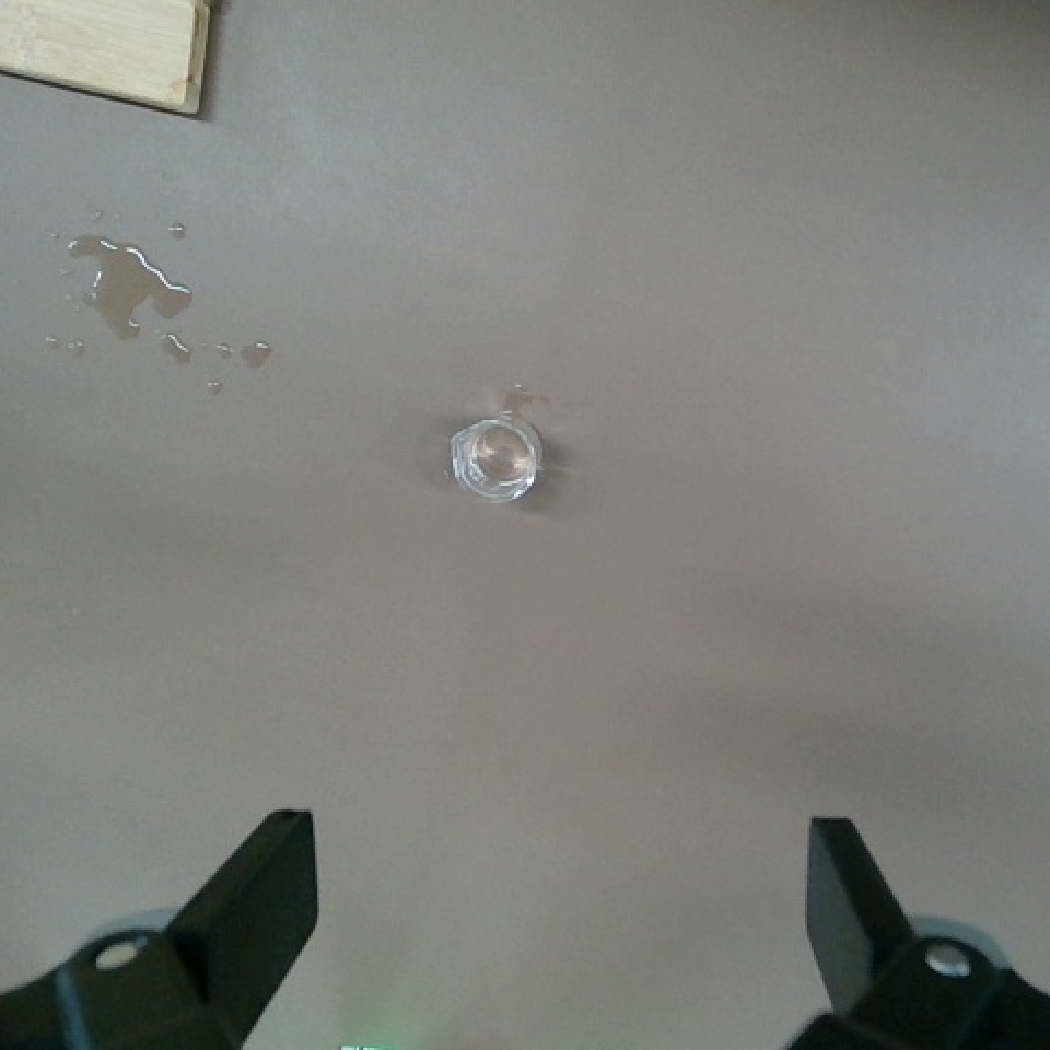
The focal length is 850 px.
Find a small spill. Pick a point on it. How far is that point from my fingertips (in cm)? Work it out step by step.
Where the fingertips would meet: pixel (569, 837), depth ~ 16.4 cm
Small spill: pixel (130, 278), depth ~ 52.9 cm
Forward = object depth - fingertip depth = 52.9 - 16.4 = 36.5 cm
Right of the fingertips ~ -30.1 cm
Down from the fingertips ~ -21.7 cm
Total distance = sqrt(forward**2 + right**2 + down**2) = sqrt(36.5**2 + (-30.1)**2 + (-21.7)**2) = 52.0 cm
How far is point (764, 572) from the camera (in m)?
0.57
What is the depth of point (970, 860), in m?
0.61
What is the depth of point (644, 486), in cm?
55.6
